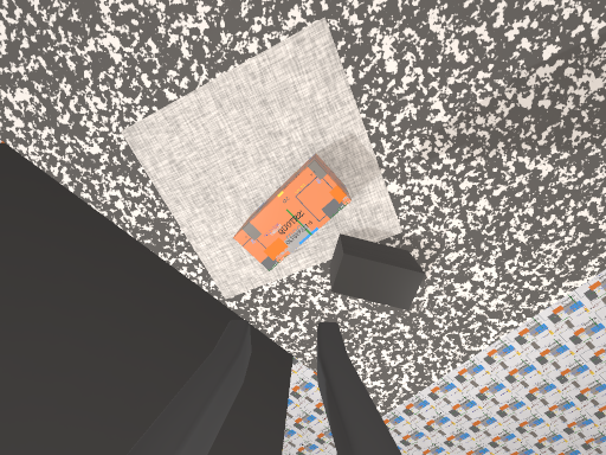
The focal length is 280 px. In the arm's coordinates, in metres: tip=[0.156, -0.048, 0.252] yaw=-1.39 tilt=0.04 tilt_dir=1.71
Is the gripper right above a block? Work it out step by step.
Block: at (374, 273)
Where the gripper would land: (303, 222)
Error right in the image ≈ 0.085 m
Error up in the image ≈ -0.067 m
Image right, in the arm's axes = (cos(yaw), sin(yaw)) = (cos(-1.39), sin(-1.39)) = (0.180, -0.984)
Image up, in the arm's axes = (-sin(yaw), cos(yaw)) = (0.984, 0.180)
Move = error right × image right + error up × image up = 0.085 × (0.180, -0.984) + (-0.067) × (0.984, 0.180) = (-0.051, -0.096) m
New position = tip + move = (0.156, -0.048) + (-0.051, -0.096) = (0.105, -0.144) m
Distance to move = √((-0.051)² + (-0.096)²) = 0.109 m
Lined up (within 0.02 m)? 0.109 ≥ 0.02, so no
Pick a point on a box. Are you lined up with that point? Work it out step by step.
Box: at (294, 212)
Where the gripper would land: (303, 222)
Error right in the image ≈ -0.010 m
Error up in the image ≈ 0.011 m
Image right, in the arm's axes = (cos(yaw), sin(yaw)) = (cos(-1.39), sin(-1.39)) = (0.180, -0.984)
Image up, in the arm's axes = (-sin(yaw), cos(yaw)) = (0.984, 0.180)
Move = error right × image right + error up × image up = -0.010 × (0.180, -0.984) + 0.011 × (0.984, 0.180) = (0.009, 0.012) m
New position = tip + move = (0.156, -0.048) + (0.009, 0.012) = (0.165, -0.036) m
Distance to move = √(0.009² + 0.012²) = 0.015 m
Lined up (within 0.02 m)? 0.015 < 0.02, so yes
